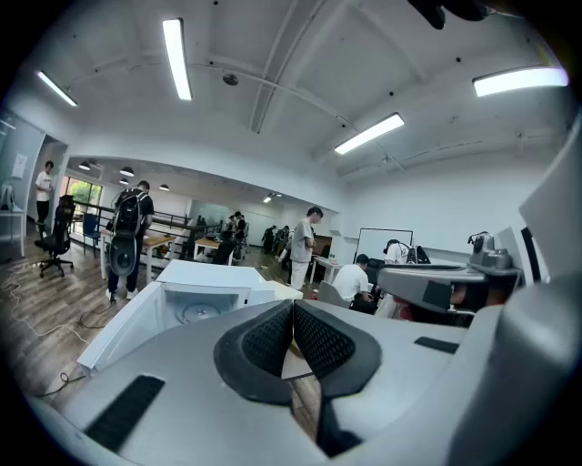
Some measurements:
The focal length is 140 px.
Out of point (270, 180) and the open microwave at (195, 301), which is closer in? open microwave at (195, 301)
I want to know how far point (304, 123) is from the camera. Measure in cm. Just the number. 229.7
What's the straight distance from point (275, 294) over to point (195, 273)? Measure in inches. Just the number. 21.6
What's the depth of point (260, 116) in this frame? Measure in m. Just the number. 2.199
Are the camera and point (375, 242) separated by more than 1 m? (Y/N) Y
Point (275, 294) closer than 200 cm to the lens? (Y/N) Y
